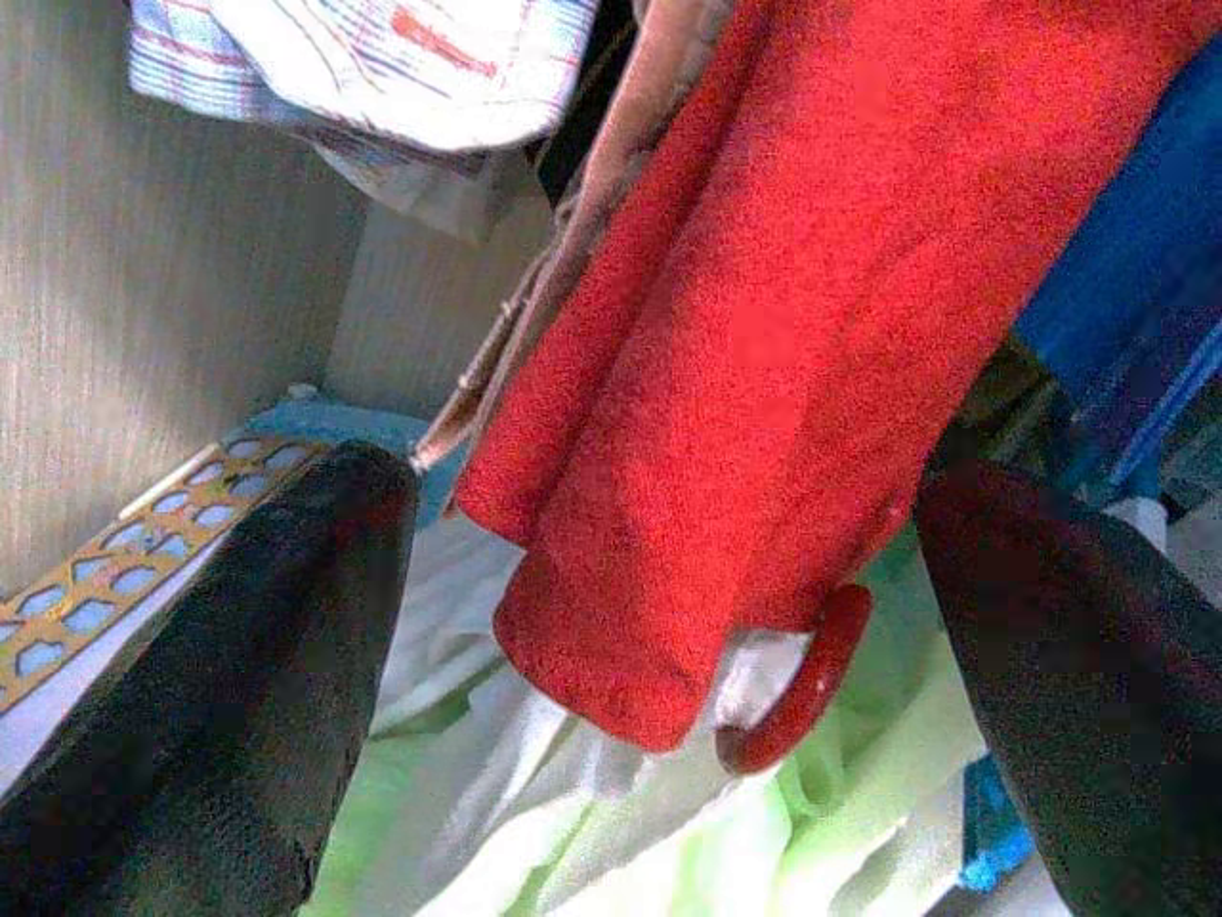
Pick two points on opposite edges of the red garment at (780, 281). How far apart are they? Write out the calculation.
Real size ≈ 4.7 cm
Edges: (635, 188), (961, 397)
Size in pixels = √((961 - 635)² + (397 - 188)²) = 387 px
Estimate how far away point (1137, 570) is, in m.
0.070
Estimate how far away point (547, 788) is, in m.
0.185
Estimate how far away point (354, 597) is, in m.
0.078
